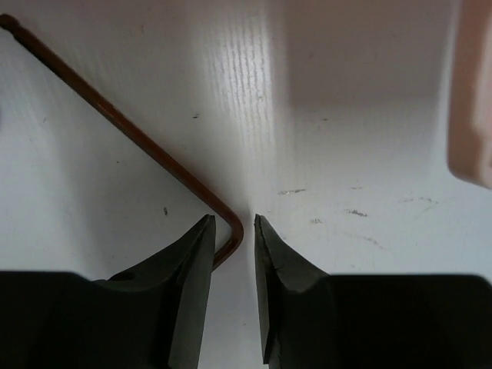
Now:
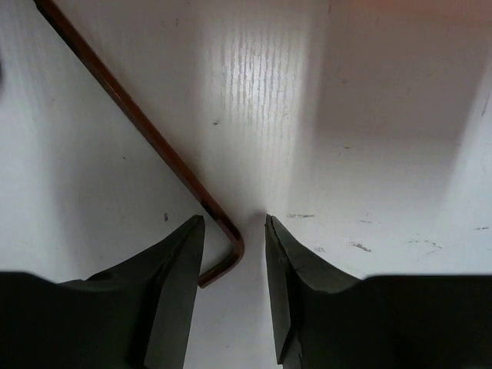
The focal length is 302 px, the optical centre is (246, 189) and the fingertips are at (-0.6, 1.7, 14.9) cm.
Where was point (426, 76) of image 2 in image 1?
[391, 38]
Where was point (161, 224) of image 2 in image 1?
[162, 218]
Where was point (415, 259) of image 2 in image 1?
[413, 217]
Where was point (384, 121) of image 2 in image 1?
[357, 88]
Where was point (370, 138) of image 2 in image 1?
[346, 107]
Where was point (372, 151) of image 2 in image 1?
[351, 119]
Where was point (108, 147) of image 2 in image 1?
[102, 155]
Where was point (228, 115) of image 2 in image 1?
[206, 107]
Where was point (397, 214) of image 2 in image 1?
[387, 176]
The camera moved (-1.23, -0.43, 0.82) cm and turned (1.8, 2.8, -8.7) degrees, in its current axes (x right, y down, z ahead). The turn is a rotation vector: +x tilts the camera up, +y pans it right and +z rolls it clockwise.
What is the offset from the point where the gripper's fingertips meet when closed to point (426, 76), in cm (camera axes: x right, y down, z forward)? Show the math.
Same point in image 1: (391, 38)
Lens distortion: small
Without the rotation = (391, 38) rotated by (-1.8, -2.8, 8.7) degrees = (391, 75)
Disparity in x = 391 - 426 = -35 px
Pixels from centre = 391 - 246 = 145 px
Depth = (focal length * move right - pixels from centre * move ahead) / disparity = (302 * (-1.23) - 145 * 0.82) / (-35) = (-371.46 - 118.9) / (-35) = -490.36 / (-35) = 14.0 cm
Right of the camera ~ 8.5 cm
Down from the camera ~ -5.3 cm
Offset = (right, down, depth) - fingertips = (8.5, -5.3, 14.0) - (-0.6, 1.7, 14.9) = (9.1, -7.0, -0.9) cm
Between the fingers? no
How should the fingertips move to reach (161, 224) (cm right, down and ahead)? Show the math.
Same point in image 1: (162, 218)
Lens distortion: small
Without the rotation = (162, 218) rotated by (-1.8, -2.8, 8.7) degrees = (141, 214)
Disparity in x = 141 - 161 = -20 px
Pixels from centre = 141 - 246 = -105 px
Depth = (focal length * move right - pixels from centre * move ahead) / disparity = (302 * (-1.23) - (-105) * 0.82) / (-20) = (-371.46 - (-86.1)) / (-20) = -285.36 / (-20) = 14.3 cm
Right of the camera = (x - centre x) * depth / focal length = (161 - 246) * 14.3 / 302 = -4.0 cm
Down from the camera = (y - centre y) * depth / focal length = (224 - 189) * 14.3 / 302 = 1.7 cm
Offset = (right, down, depth) - fingertips = (-4.0, 1.7, 14.3) - (-0.6, 1.7, 14.9) = (-3.4, 0.0, -0.6) cm
Between the fingers? maybe
